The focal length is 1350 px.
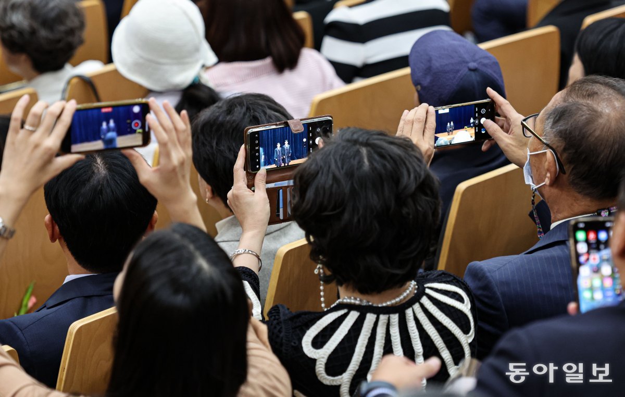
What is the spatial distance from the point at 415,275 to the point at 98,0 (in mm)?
4910

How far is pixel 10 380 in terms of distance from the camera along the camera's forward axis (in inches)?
87.8

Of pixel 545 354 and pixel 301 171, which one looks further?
pixel 301 171

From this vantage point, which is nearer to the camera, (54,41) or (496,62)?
(496,62)

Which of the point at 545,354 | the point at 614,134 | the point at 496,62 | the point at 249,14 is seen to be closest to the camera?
the point at 545,354

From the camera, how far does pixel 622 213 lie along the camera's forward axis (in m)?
1.96

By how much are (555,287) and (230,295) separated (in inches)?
43.4

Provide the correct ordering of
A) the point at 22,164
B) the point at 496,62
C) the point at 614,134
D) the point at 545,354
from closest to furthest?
the point at 545,354 < the point at 22,164 < the point at 614,134 < the point at 496,62

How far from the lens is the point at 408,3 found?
5750mm

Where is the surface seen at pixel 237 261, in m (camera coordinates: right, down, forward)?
(-0.16, 0.13, 2.82)

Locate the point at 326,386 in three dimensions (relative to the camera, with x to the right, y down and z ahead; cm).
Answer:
(3, 35, 249)

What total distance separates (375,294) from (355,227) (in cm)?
19

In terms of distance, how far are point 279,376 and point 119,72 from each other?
337 centimetres

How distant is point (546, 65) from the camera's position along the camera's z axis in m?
5.66

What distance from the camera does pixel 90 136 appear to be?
2.68 m

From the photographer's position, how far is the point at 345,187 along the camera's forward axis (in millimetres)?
2385

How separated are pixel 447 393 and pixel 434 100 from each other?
2.43 metres

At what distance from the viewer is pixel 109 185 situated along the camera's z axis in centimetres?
306

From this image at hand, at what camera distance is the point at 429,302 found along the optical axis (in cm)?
254

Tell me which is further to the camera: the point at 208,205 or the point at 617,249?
the point at 208,205

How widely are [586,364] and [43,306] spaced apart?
60.0 inches

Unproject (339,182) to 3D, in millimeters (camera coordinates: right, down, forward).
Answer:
(47, -29, 2396)

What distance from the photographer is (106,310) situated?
2.79 metres
